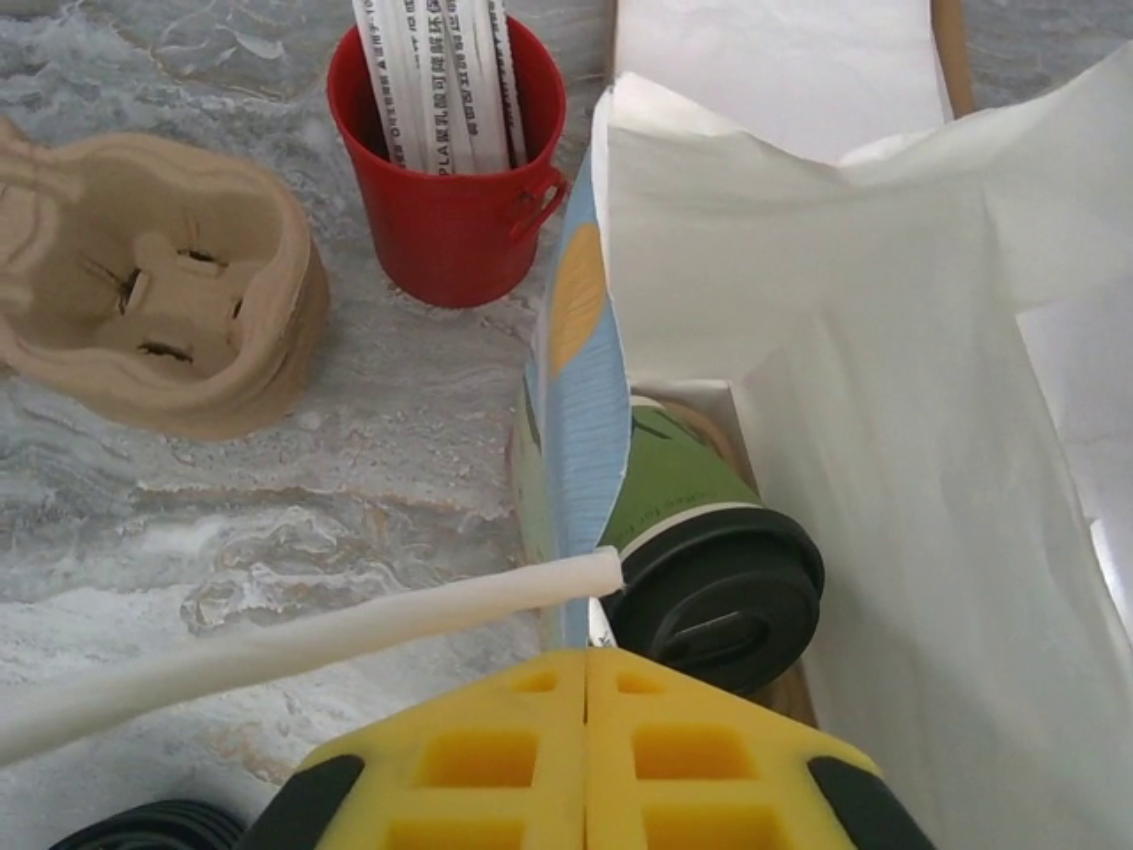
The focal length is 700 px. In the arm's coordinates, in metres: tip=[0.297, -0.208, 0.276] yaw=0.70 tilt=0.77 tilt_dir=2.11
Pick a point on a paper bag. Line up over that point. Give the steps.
Paper bag: pixel (923, 491)
Spot straight below the gripper: (505, 661)
Error right in the image ≈ 0.127 m
Error up in the image ≈ 0.053 m
Image right, in the arm's axes = (cos(yaw), sin(yaw)) = (cos(0.70), sin(0.70)) = (0.765, 0.644)
Image up, in the arm's axes = (-sin(yaw), cos(yaw)) = (-0.644, 0.765)
Move = error right * image right + error up * image up = 0.127 * (0.765, 0.644) + 0.053 * (-0.644, 0.765) = (0.063, 0.122) m
Goal = tip + move = (0.297, -0.208) + (0.063, 0.122) = (0.360, -0.086) m
Length of the move = sqrt(0.063^2 + 0.122^2) = 0.137 m
Lined up before moving (within 0.02 m)? 0.137 >= 0.02, so no
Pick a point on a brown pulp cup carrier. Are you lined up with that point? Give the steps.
Brown pulp cup carrier: pixel (163, 278)
Spot straight below the gripper: (505, 661)
Error right in the image ≈ -0.155 m
Error up in the image ≈ 0.158 m
Image right, in the arm's axes = (cos(yaw), sin(yaw)) = (cos(0.70), sin(0.70)) = (0.765, 0.644)
Image up, in the arm's axes = (-sin(yaw), cos(yaw)) = (-0.644, 0.765)
Move = error right * image right + error up * image up = -0.155 * (0.765, 0.644) + 0.158 * (-0.644, 0.765) = (-0.220, 0.021) m
Goal = tip + move = (0.297, -0.208) + (-0.220, 0.021) = (0.077, -0.187) m
Length of the move = sqrt((-0.220)^2 + 0.021^2) = 0.221 m
Lined up (within 0.02 m)? 0.221 >= 0.02, so no
